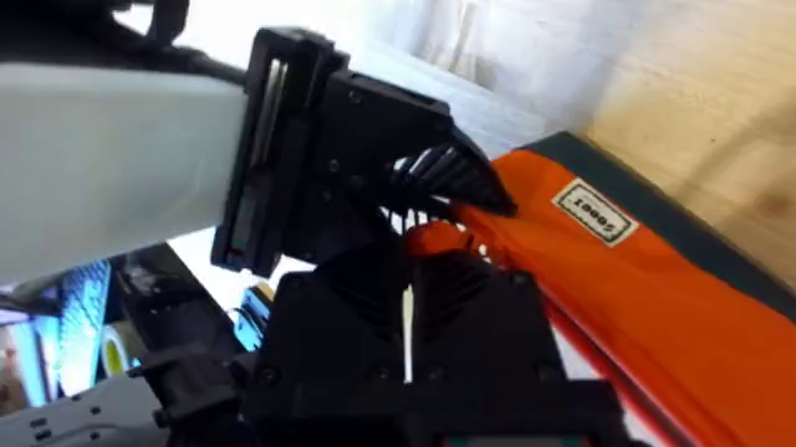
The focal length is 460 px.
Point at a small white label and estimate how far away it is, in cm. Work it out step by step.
Location: (598, 215)
Edge pixels: (563, 188), (625, 236)
Size in the image = √((625 − 563)² + (236 − 188)²) = 78 px
Physical size ≈ 3.7 cm
Depth = focal length × physical size ÷ size in the image = 460 × 3.7 ÷ 78 = 21.8 cm
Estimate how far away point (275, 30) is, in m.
0.163
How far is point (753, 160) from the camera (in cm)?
21.8
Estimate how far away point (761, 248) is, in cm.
21.9
